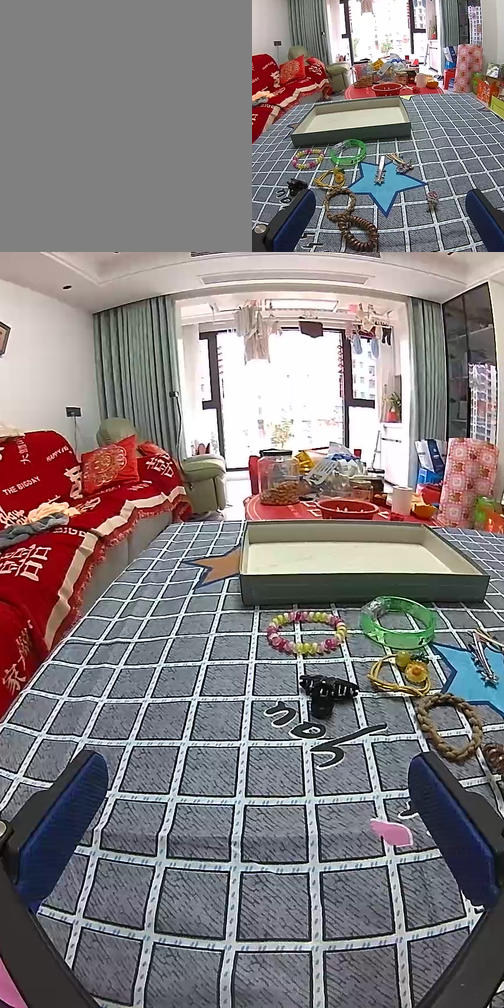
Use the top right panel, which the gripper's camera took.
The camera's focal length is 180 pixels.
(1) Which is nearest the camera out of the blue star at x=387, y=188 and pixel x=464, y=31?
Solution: the blue star at x=387, y=188
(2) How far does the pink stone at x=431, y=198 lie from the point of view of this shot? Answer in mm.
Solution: roughly 232 mm
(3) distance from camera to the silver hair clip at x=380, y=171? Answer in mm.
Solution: roughly 294 mm
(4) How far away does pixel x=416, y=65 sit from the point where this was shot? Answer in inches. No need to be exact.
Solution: roughly 66 in
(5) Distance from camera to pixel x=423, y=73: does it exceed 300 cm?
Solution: no
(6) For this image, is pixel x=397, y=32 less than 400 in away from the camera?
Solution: yes
